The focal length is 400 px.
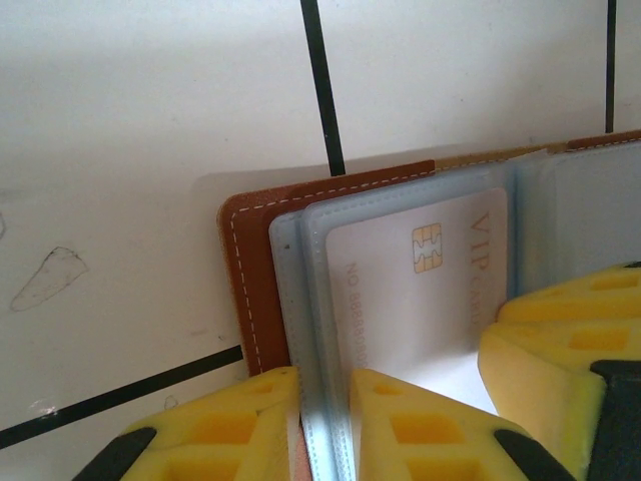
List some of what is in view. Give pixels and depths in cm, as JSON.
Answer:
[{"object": "white card", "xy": [421, 290], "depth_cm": 9.6}]

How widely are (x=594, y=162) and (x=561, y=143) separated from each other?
12 mm

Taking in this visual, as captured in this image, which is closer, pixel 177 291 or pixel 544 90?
pixel 177 291

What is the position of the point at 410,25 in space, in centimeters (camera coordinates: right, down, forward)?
(2.2, -5.3, 9.6)

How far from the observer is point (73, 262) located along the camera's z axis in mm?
79

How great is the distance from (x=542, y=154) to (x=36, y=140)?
4.73 inches

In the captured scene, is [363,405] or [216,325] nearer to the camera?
[363,405]

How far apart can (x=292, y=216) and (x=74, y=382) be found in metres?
0.06

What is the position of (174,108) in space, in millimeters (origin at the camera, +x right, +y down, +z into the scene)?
(-29, -27, 80)

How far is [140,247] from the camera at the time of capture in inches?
3.27

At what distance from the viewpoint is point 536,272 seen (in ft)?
0.37

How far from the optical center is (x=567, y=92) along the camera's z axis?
120mm

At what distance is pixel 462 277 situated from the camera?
0.10 metres

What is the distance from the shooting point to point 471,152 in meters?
0.11

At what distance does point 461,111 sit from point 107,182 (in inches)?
3.49

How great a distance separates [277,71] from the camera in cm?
8.7

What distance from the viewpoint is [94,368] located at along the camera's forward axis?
84 millimetres

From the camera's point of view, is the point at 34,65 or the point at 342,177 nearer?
the point at 34,65
